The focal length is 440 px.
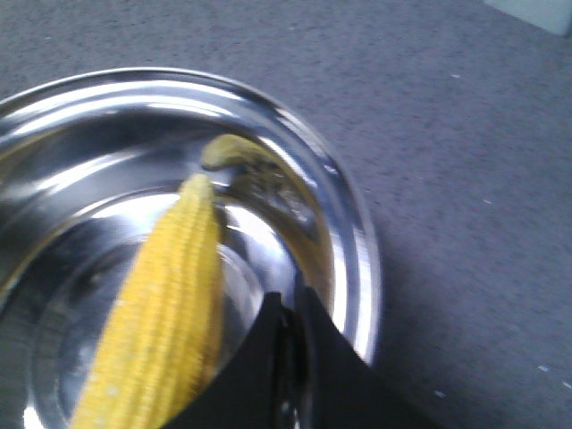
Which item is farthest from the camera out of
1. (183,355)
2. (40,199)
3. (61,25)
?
(61,25)

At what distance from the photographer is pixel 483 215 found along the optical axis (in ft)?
1.087

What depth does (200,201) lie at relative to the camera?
251 mm

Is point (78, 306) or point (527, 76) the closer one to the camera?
point (78, 306)

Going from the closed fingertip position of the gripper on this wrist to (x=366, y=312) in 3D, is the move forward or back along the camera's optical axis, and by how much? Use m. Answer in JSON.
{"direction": "forward", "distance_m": 0.045}

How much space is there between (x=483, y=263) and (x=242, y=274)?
173 mm

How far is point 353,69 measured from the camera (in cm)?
41.2

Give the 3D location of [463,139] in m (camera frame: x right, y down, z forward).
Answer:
(0.149, -0.053, 0.366)

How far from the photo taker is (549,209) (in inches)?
13.04

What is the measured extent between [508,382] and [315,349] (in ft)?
0.811

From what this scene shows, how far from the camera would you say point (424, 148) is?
36.4cm

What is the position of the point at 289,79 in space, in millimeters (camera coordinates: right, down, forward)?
(6, -116, 410)

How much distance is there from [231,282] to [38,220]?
11.6 centimetres

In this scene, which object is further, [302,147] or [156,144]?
[156,144]

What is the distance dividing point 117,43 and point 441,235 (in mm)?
360

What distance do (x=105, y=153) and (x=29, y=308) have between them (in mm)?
98

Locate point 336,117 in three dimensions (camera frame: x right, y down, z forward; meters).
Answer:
(0.047, -0.076, 0.385)

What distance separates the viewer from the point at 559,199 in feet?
1.099

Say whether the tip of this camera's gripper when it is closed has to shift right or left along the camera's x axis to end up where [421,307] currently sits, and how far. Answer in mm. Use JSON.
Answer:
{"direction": "right", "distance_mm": 91}

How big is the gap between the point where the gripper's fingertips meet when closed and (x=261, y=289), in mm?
141

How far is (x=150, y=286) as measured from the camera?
214mm

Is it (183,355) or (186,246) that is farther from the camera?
(186,246)

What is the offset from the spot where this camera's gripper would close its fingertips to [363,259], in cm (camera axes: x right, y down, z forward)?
(2.8, -1.0, 5.4)

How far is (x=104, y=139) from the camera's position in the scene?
24.7 centimetres

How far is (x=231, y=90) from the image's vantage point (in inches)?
8.74

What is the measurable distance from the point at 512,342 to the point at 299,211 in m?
0.178

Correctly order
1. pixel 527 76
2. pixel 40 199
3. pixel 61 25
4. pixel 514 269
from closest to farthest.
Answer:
pixel 40 199, pixel 514 269, pixel 527 76, pixel 61 25
